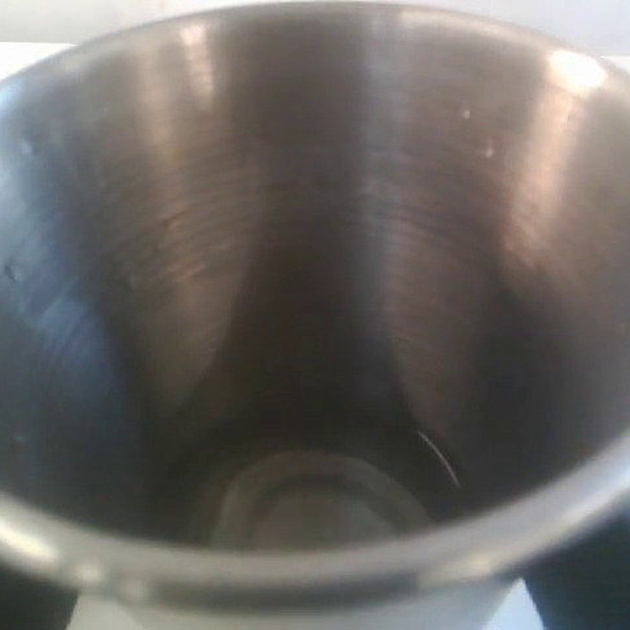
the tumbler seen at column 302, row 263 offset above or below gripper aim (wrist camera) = Up by 3.0 cm
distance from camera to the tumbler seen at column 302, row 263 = 13.7 cm
